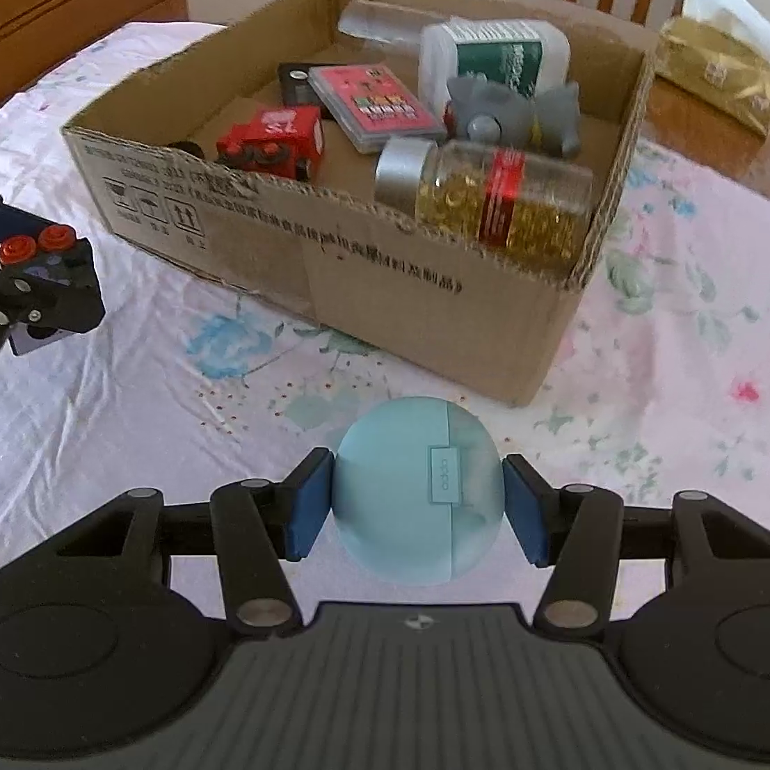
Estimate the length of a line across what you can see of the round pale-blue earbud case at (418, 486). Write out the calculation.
True size ≈ 5.2 cm
Opposite edges: (418, 396), (418, 585)
Apparent size = 585 - 396 = 189 px
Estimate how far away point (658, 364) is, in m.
0.227
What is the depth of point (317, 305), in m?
0.211
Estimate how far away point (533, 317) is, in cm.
16.0
